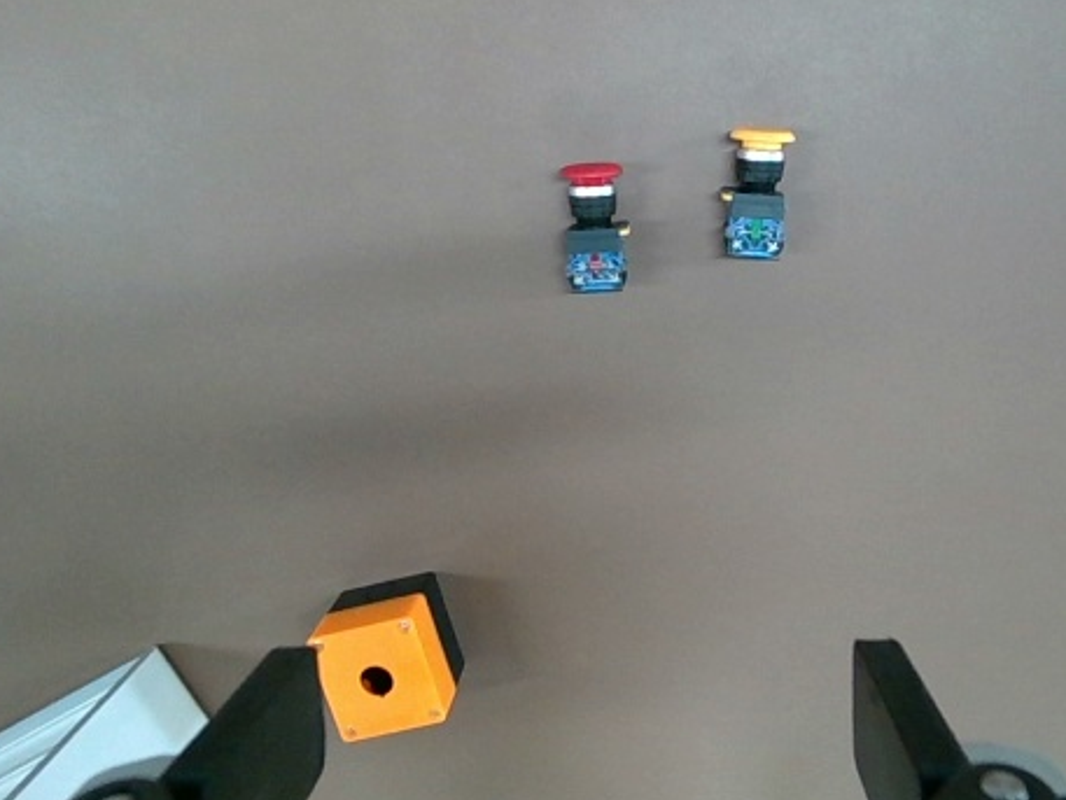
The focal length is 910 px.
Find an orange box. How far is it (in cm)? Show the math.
Location: (386, 640)
Edge pixels: (367, 588), (408, 729)
Size in the image = sqrt((408 - 367)^2 + (729 - 588)^2) = 147 px
Real size ≈ 9.7 cm
Distance = focal length * real size / size in the image = 910 * 9.7 / 147 = 60.0 cm
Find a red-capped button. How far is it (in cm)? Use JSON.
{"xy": [581, 173], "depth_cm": 54.3}
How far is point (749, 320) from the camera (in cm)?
58.8
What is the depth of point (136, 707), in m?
0.59
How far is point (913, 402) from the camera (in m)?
0.60
